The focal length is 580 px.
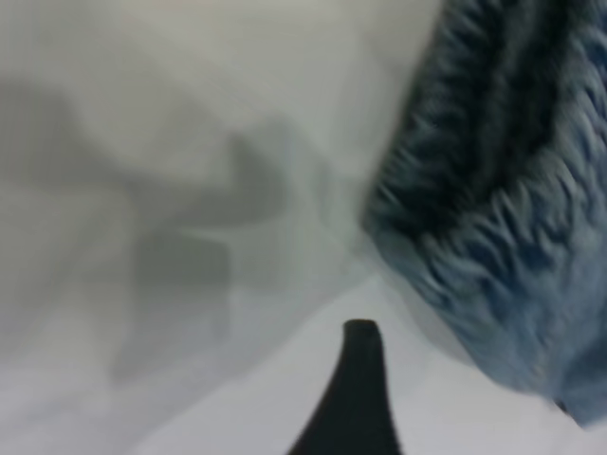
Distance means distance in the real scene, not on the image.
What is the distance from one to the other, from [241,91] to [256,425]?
106 mm

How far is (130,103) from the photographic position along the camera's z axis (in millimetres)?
117

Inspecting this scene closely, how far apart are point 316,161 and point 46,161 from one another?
70 millimetres

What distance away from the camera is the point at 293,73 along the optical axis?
0.14m

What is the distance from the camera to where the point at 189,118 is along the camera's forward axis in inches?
5.00

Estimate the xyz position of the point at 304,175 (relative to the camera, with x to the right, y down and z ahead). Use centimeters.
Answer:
(-0.1, -1.6, 15.9)

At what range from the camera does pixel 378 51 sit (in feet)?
0.53

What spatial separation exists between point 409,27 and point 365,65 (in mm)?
20

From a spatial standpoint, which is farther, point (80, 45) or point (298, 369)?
point (298, 369)

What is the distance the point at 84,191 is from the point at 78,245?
0.039 ft

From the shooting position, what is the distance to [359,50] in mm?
157

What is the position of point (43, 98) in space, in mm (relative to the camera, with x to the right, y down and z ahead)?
(-49, -25, 108)

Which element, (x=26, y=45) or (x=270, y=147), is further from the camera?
(x=270, y=147)

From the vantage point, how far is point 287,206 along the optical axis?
0.523 feet

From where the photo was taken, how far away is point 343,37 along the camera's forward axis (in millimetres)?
151

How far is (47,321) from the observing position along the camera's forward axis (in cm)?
12.4

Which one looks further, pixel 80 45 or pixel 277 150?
pixel 277 150

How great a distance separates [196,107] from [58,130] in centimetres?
2.9

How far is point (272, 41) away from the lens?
136 mm

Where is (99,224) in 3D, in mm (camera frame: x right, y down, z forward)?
(-45, -2, 124)
